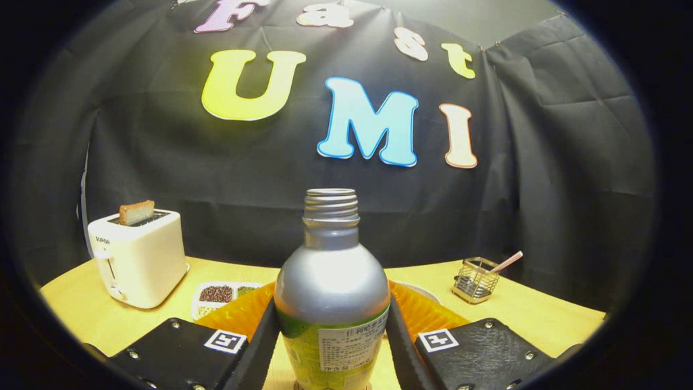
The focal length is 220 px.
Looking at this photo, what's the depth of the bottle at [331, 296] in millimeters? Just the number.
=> 87
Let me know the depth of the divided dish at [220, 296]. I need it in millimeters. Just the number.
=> 288
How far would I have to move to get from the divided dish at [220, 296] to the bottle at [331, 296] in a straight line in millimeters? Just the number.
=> 317
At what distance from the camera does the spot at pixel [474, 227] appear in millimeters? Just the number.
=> 773
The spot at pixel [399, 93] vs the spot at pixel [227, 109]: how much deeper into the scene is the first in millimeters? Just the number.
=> 156
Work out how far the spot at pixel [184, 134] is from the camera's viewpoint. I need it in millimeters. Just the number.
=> 461
